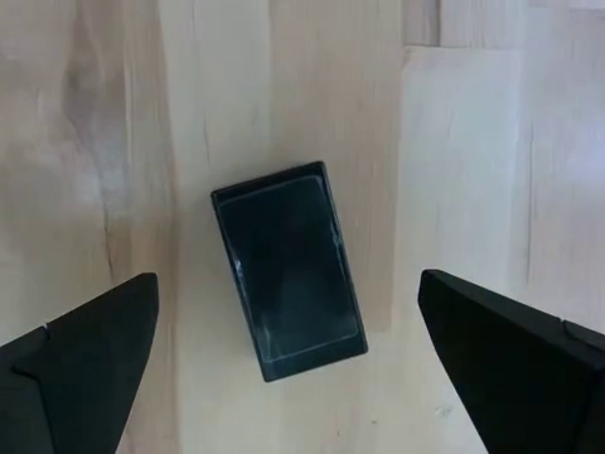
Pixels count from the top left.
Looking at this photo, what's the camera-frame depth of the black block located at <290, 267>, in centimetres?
12.0 centimeters

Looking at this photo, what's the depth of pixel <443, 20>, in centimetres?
13.9 centimeters

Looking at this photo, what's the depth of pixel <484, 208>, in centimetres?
15.1 centimeters

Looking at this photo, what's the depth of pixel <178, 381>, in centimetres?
13.4 centimeters

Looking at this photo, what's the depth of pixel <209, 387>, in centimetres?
13.7 centimeters

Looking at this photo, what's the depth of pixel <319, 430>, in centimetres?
14.8 centimeters

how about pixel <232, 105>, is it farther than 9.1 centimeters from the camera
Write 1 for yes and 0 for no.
1

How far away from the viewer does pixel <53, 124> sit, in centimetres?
11.6 centimeters

